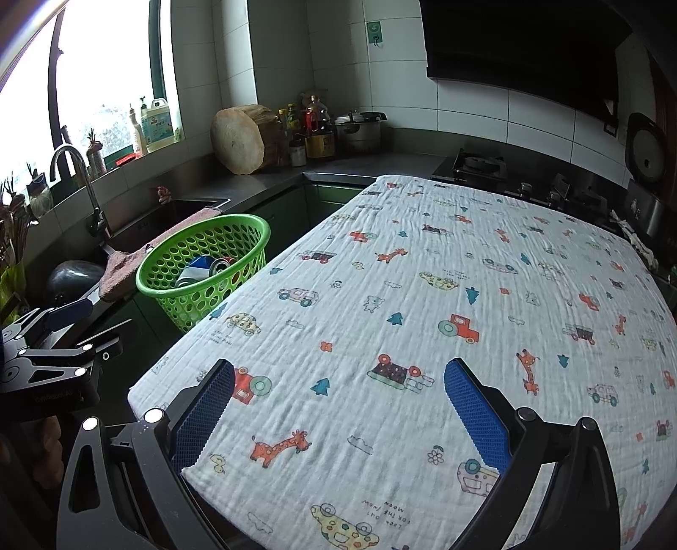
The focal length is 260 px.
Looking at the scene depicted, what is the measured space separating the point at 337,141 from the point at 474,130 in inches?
24.70

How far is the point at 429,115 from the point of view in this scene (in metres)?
0.945

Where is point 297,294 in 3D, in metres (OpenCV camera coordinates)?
(-0.049, 0.008, 0.316)

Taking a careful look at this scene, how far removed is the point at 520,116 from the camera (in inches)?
28.44

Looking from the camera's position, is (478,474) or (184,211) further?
(184,211)

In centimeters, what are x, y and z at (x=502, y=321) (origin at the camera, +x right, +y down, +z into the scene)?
(18.4, 3.8, 24.7)

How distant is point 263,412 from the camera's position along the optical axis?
0.644 ft

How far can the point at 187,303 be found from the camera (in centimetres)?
35.3

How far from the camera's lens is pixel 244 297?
31.7 centimetres

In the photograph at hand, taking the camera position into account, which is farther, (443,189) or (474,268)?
(443,189)

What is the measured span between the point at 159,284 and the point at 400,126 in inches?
46.49

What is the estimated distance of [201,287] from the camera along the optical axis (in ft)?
1.074

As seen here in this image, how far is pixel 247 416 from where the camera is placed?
194 millimetres

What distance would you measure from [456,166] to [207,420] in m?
0.964

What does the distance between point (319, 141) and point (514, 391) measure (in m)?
1.038

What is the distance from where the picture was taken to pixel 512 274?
0.307 metres

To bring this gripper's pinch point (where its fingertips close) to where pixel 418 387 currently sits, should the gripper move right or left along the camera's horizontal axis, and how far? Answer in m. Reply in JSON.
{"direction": "right", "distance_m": 0.068}

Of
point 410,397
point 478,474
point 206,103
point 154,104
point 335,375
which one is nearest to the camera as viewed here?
point 478,474

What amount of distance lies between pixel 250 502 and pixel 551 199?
0.968 meters

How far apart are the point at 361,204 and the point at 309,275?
26.0 cm

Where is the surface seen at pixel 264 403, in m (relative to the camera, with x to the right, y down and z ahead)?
(-0.063, 0.100, 0.203)

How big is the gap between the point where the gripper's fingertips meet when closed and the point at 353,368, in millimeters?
105

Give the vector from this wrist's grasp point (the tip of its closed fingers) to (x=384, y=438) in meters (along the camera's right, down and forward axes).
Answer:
(0.035, 0.078, 0.044)

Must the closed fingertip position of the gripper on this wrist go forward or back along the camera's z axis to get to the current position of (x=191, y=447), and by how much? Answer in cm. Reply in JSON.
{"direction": "back", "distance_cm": 6.2}

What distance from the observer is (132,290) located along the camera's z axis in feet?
1.460

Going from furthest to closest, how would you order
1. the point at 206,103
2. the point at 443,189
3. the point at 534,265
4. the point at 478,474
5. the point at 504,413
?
the point at 206,103 → the point at 443,189 → the point at 534,265 → the point at 478,474 → the point at 504,413

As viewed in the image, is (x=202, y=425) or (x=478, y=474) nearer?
(x=202, y=425)
